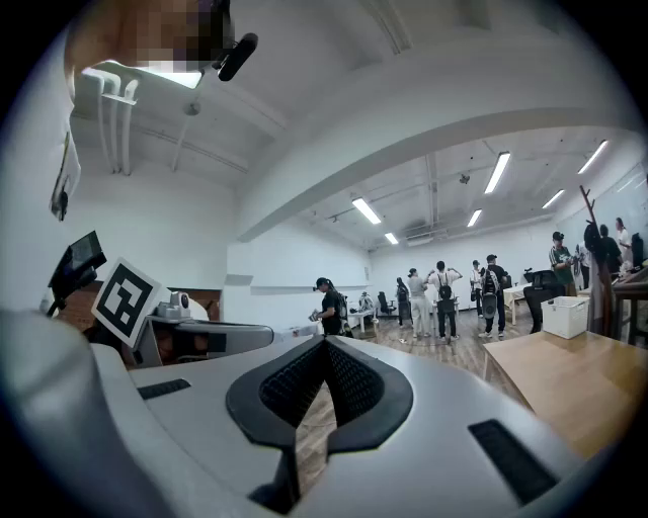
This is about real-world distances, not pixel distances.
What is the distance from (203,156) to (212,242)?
1191mm

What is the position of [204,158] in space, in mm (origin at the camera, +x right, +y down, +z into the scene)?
(-1644, -1383, 1493)

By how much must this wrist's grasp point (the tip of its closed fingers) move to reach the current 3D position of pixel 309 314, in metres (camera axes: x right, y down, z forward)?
(-0.357, 1.107, 3.084)

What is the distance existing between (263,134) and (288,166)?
0.80 m

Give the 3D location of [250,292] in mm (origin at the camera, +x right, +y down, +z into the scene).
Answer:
(-1113, 475, 2090)

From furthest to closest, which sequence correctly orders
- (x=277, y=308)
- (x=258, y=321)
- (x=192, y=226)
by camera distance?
(x=277, y=308)
(x=258, y=321)
(x=192, y=226)

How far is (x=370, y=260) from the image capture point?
632.8 cm

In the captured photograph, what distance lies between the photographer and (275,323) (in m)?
2.51

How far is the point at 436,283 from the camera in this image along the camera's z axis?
2.78 m

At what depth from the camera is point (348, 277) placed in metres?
4.67

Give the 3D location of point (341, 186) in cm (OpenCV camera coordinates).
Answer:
(12.7, -60.5, 116.7)

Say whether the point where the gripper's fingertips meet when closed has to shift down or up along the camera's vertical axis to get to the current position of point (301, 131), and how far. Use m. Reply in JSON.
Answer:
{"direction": "up", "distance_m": 1.434}

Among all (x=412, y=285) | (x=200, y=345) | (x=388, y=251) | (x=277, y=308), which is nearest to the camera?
(x=200, y=345)

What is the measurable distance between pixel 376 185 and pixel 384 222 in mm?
1793

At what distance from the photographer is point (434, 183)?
9.206ft

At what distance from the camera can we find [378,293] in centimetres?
599.9

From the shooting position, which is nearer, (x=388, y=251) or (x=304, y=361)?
(x=304, y=361)

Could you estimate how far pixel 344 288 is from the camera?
445.3 centimetres

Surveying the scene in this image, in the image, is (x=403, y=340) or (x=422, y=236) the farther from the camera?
(x=422, y=236)

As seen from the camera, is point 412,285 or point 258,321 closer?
point 258,321

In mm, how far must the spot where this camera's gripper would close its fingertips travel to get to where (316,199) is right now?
1350

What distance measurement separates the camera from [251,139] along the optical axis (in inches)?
61.53

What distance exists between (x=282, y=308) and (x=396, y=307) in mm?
4639

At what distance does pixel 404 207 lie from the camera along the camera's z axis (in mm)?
3790

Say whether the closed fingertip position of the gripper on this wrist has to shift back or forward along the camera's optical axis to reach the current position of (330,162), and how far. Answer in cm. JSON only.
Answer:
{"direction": "forward", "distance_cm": 94.4}

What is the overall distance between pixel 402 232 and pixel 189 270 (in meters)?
6.03

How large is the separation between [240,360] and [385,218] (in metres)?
4.81
